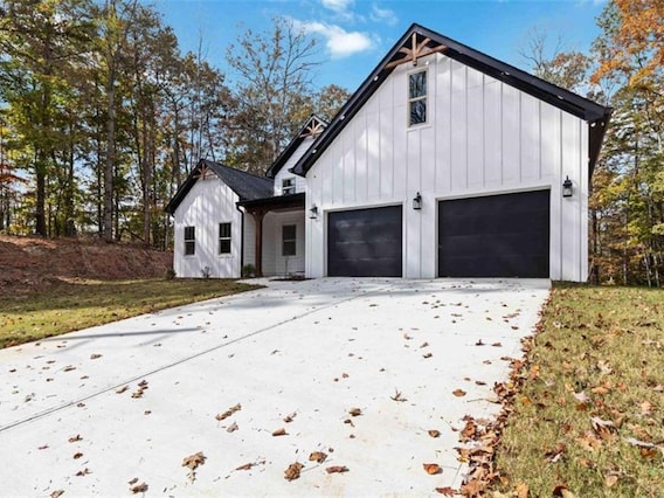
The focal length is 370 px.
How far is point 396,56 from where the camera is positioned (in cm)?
1069

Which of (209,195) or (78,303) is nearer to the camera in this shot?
(78,303)

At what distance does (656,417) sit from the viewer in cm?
233

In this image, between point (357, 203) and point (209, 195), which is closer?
point (357, 203)

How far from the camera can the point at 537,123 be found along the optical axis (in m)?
8.63

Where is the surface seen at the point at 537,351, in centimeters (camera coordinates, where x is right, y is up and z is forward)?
(203, -101, 363)

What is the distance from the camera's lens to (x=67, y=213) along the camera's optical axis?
23281 millimetres

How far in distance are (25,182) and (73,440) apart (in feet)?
85.4

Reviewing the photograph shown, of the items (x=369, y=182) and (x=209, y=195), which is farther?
(x=209, y=195)

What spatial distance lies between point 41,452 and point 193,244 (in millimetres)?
14503

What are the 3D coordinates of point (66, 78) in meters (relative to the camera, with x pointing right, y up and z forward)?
(-11.45, 7.34, 16.31)

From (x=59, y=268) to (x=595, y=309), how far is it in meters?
17.3

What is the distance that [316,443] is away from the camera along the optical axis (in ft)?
7.89

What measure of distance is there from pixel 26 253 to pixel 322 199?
38.6ft

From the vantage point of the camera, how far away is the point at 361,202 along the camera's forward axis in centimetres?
1108

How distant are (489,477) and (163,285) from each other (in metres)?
11.6

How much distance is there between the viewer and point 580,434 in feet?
7.23

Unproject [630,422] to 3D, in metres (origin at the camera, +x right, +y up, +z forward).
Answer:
(1.88, -1.09, 2.30)

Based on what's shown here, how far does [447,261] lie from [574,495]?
8417mm

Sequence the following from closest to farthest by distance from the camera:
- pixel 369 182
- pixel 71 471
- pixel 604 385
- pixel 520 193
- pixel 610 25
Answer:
pixel 71 471 → pixel 604 385 → pixel 520 193 → pixel 369 182 → pixel 610 25

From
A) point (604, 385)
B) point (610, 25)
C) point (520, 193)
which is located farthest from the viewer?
point (610, 25)

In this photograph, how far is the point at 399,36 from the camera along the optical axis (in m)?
10.5

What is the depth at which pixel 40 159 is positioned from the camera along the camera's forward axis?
19.5 m
